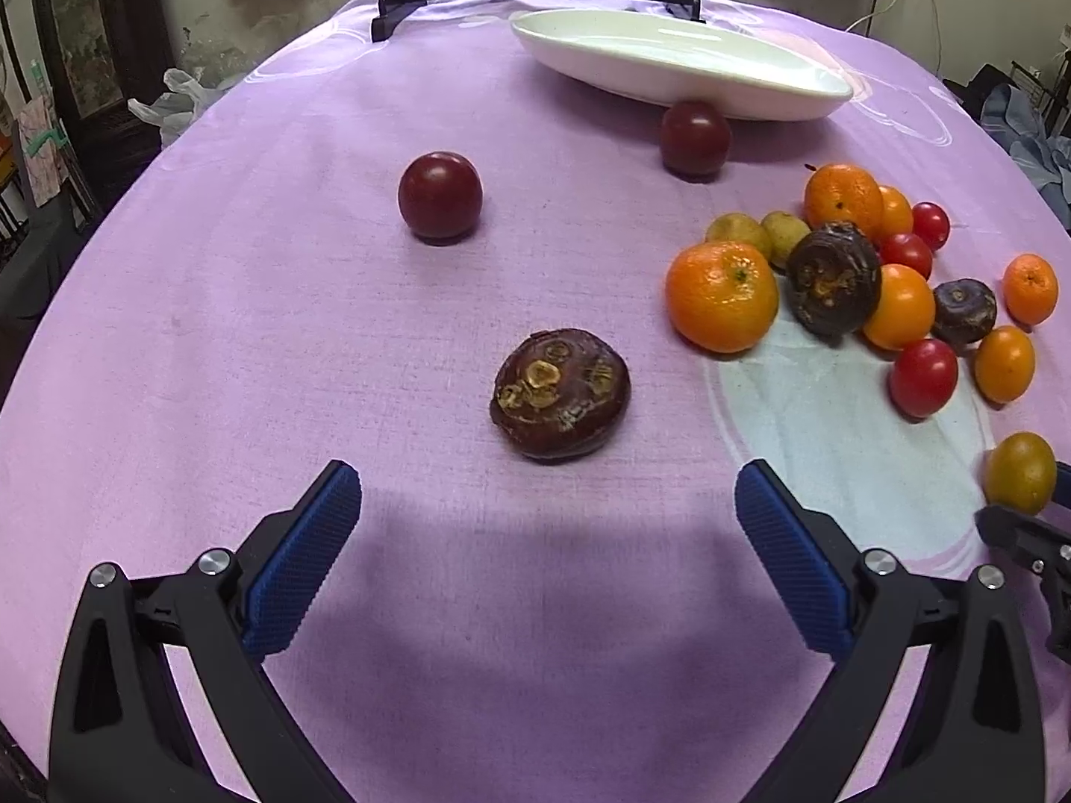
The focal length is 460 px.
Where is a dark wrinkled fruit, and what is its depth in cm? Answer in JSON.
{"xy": [561, 394], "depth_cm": 13.0}
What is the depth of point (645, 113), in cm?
27.2
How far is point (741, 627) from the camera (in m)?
0.106
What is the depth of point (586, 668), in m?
0.102
